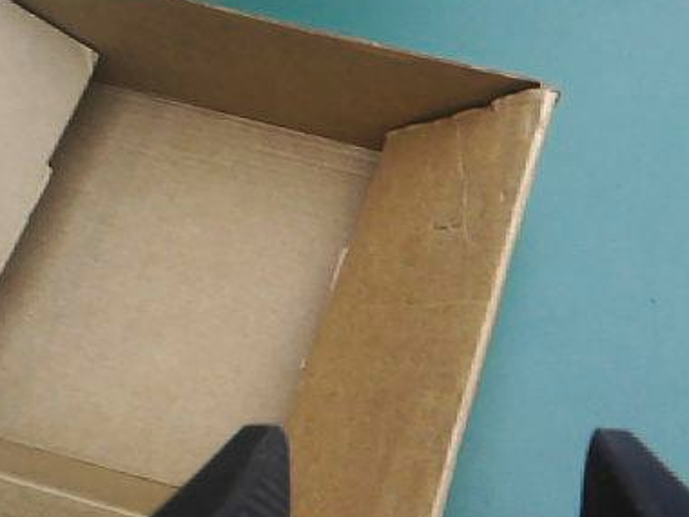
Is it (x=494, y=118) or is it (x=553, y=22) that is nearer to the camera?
(x=494, y=118)

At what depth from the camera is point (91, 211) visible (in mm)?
446

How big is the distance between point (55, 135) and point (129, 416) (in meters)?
0.132

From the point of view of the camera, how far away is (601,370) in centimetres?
40.3

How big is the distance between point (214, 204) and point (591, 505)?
348 mm

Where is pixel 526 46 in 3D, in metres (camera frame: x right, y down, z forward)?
(0.095, -0.111, 0.463)

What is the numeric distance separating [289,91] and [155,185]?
9.2 centimetres

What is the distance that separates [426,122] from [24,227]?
18.7 cm

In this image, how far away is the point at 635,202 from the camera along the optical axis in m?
0.429

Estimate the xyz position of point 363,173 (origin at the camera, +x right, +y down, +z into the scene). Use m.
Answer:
(0.009, -0.042, 0.441)

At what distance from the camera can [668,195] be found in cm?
42.9

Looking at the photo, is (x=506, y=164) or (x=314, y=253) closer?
(x=506, y=164)

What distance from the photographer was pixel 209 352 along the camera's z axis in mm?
416

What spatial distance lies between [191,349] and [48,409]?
0.216 ft

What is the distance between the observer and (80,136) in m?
0.460

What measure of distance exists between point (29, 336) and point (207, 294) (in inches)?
3.19

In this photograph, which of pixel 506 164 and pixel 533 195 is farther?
pixel 533 195

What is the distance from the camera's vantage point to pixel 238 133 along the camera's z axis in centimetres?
45.4

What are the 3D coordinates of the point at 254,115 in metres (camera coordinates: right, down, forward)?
(-0.043, -0.070, 0.442)

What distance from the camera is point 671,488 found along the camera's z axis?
0.321 feet

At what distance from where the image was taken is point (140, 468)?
40.0cm
